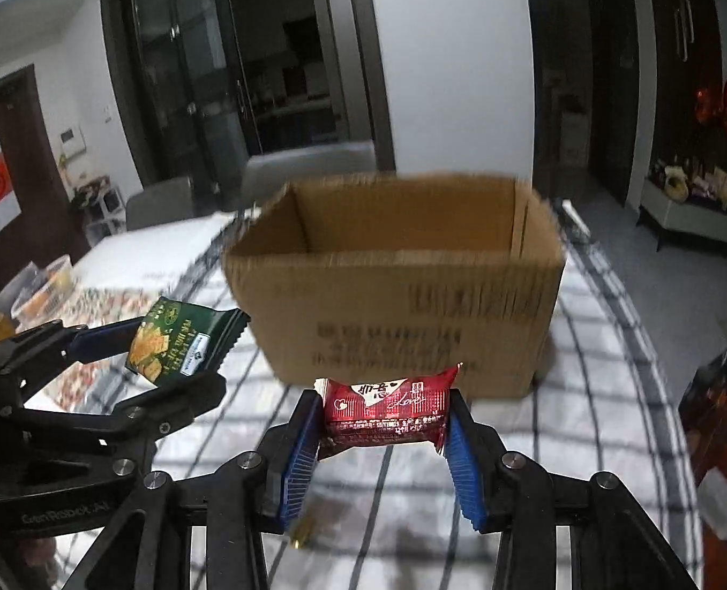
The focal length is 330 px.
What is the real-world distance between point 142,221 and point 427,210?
38.55 inches

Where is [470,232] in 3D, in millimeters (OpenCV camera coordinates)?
(108, -64, 319)

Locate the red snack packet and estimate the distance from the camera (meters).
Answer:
(388,406), 0.104 meters

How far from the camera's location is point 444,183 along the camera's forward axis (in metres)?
0.293

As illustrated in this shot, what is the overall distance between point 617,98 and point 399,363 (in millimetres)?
3106

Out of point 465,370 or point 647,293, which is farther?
point 647,293

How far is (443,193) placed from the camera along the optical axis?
0.984 feet

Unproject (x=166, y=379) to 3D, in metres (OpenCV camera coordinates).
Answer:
(-0.095, 0.039, 0.134)

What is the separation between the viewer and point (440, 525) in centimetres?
19.1

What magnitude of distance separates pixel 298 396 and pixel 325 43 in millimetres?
1636

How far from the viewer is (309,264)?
203mm

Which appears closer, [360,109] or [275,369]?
[275,369]

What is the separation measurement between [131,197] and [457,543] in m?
1.214

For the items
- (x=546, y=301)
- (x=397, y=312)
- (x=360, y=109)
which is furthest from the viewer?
(x=360, y=109)

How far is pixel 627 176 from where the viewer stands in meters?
1.904

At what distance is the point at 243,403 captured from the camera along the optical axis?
310 millimetres

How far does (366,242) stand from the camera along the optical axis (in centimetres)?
35.6

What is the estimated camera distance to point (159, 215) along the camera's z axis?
85.6cm
